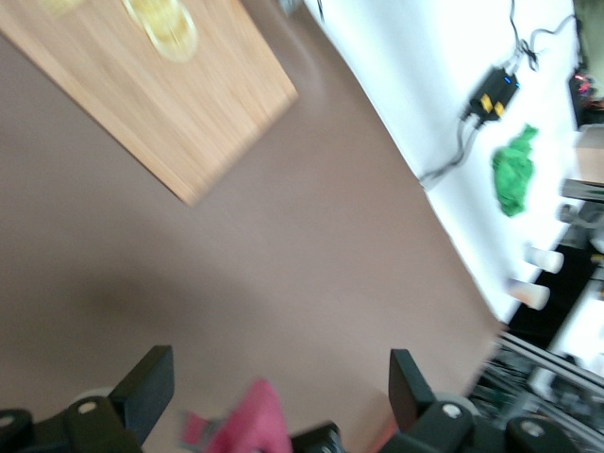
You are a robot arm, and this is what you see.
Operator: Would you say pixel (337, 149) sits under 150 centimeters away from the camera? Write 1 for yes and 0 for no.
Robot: 1
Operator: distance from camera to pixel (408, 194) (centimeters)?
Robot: 78.6
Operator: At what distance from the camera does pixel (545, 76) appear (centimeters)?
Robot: 97.5
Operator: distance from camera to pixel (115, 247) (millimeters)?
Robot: 482
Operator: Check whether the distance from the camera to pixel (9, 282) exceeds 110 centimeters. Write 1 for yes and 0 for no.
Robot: 0
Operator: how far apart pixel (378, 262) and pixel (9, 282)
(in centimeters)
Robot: 62.3
